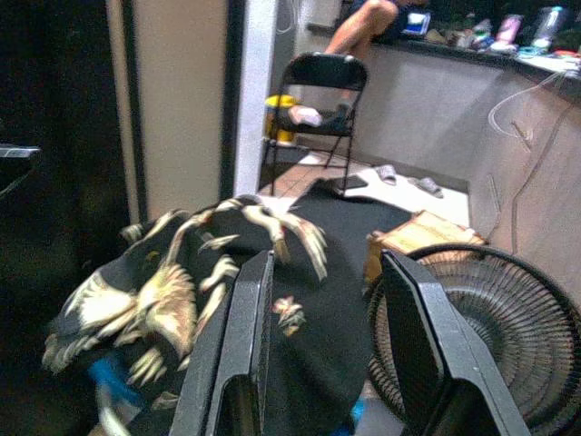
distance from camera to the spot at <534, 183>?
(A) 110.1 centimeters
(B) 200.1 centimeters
A
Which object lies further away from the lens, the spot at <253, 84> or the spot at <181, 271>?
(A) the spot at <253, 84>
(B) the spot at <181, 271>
A
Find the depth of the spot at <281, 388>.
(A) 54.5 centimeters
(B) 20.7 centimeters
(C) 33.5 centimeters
C
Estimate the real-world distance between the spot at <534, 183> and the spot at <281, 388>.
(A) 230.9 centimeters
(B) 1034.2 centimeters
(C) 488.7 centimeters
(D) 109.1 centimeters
D
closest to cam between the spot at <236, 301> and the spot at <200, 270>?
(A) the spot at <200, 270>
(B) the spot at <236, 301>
B
